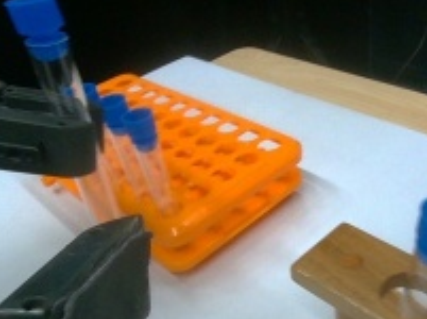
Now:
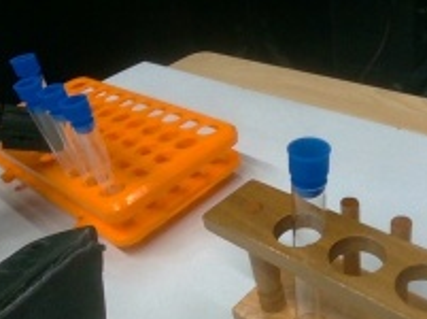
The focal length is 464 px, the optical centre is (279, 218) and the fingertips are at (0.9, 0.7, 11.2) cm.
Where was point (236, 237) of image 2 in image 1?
[334, 298]
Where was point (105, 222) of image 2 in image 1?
[161, 246]
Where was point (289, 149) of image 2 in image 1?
[423, 211]
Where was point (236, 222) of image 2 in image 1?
[333, 279]
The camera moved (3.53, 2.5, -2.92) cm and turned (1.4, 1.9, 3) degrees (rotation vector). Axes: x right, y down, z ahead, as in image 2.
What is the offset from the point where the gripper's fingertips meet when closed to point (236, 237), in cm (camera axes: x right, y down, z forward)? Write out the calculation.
Same point in image 1: (334, 298)
Lens distortion: small
Corrected for the turn = (334, 298) rotated by (-1.4, -1.9, -3) degrees = (323, 307)
Disparity in x = 323 - 236 = 87 px
Pixels from centre = 323 - 279 = 44 px
Depth = (focal length × move right - pixels from centre × move ahead) / disparity = (464 × 3.53 - 44 × (-2.92)) / 87 = (1637.92 - (-128.48)) / 87 = 1766.4 / 87 = 20.3 cm
Right of the camera = (x - centre x) × depth / focal length = (236 - 279) × 20.3 / 464 = -1.9 cm
Down from the camera = (y - centre y) × depth / focal length = (237 - 218) × 20.3 / 464 = 0.8 cm
Offset = (right, down, depth) - fingertips = (-1.9, 0.8, 20.3) - (0.9, 0.7, 11.2) = (-2.8, 0.1, 9.1) cm
If I closed now, would that point be between the fingertips? no
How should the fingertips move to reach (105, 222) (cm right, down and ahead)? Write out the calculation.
Same point in image 1: (161, 246)
Lens distortion: small
Corrected for the turn = (161, 246) rotated by (-1.4, -1.9, -3) degrees = (146, 264)
Disparity in y = 264 - 222 = 42 px
Pixels from centre = 264 - 218 = 46 px
Depth = (focal length × move down - pixels from centre × move ahead) / disparity = (464 × 2.5 - 46 × (-2.92)) / 42 = (1160 - (-134.32)) / 42 = 1294.32 / 42 = 30.8 cm
Right of the camera = (x - centre x) × depth / focal length = (105 - 279) × 30.8 / 464 = -11.5 cm
Down from the camera = (y - centre y) × depth / focal length = (222 - 218) × 30.8 / 464 = 0.3 cm
Offset = (right, down, depth) - fingertips = (-11.5, 0.3, 30.8) - (0.9, 0.7, 11.2) = (-12.4, -0.4, 19.6) cm
If I closed now, would that point be between the fingertips? no
